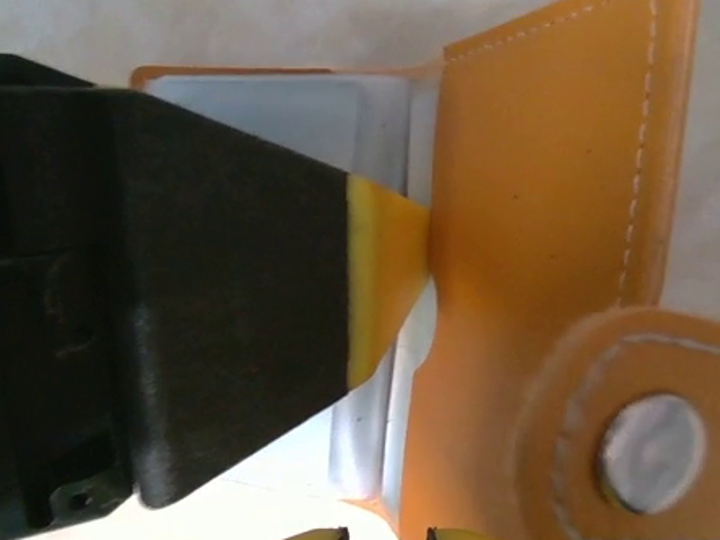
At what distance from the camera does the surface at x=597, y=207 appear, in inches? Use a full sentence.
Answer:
The estimated depth of the surface at x=597, y=207 from the camera is 3.2 inches.
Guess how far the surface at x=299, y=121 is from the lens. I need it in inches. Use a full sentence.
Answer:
The picture puts the surface at x=299, y=121 at a depth of 5.7 inches.
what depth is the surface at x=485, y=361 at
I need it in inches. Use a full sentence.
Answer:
The estimated depth of the surface at x=485, y=361 from the camera is 4.1 inches.
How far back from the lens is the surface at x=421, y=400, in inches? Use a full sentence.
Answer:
The picture puts the surface at x=421, y=400 at a depth of 5.2 inches.
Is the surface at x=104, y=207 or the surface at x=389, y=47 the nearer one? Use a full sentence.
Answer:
Between the surface at x=389, y=47 and the surface at x=104, y=207, the nearer to the camera turns out to be the surface at x=104, y=207.
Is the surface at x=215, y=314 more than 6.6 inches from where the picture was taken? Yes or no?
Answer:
No
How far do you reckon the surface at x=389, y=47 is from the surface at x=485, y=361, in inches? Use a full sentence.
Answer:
Measured in 3D, the distance from the surface at x=389, y=47 to the surface at x=485, y=361 is 3.2 inches.
